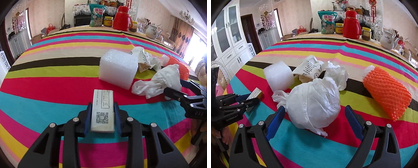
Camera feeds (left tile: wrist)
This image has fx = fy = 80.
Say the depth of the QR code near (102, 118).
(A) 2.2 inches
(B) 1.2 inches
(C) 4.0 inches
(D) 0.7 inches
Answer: (C)
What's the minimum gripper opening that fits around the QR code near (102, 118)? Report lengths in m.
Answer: 0.017 metres
